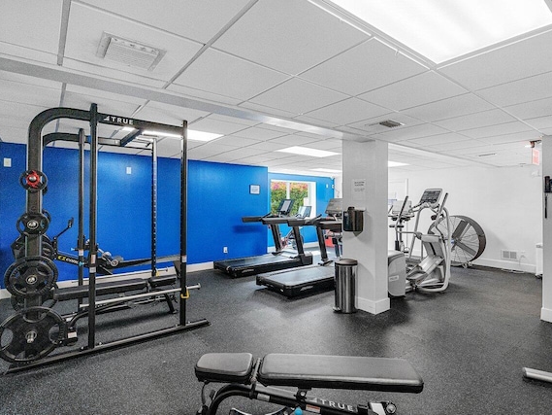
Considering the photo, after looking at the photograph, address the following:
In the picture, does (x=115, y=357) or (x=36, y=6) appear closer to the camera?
(x=36, y=6)

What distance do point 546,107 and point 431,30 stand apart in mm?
1992

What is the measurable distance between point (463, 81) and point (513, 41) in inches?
21.8

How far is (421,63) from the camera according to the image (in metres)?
1.98

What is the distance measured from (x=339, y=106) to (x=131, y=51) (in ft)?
5.87

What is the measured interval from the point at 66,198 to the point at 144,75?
4041 mm

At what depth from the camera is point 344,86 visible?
2.34 m

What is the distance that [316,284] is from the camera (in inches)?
198

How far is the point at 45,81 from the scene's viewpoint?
2.30 metres

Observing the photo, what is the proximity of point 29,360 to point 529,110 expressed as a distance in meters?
5.16

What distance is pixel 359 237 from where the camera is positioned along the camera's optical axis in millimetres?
4232

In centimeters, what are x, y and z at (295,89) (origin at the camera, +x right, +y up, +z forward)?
(16, 96, 243)

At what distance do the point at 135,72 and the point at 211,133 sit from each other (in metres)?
2.04

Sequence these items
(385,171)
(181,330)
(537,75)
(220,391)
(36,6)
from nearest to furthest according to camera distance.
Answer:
(36,6), (220,391), (537,75), (181,330), (385,171)

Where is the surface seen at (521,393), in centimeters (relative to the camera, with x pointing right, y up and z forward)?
(192, -145, 233)

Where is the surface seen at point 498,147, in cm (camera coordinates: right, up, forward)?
(350, 95, 471)

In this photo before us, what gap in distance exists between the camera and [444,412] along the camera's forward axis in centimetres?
212

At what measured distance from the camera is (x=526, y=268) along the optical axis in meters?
6.57

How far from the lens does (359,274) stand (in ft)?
14.0

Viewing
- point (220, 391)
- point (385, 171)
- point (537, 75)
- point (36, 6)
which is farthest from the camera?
point (385, 171)

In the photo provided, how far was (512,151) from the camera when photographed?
5.01 meters

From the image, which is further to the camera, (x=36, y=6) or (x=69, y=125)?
(x=69, y=125)

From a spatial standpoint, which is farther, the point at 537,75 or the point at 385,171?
the point at 385,171
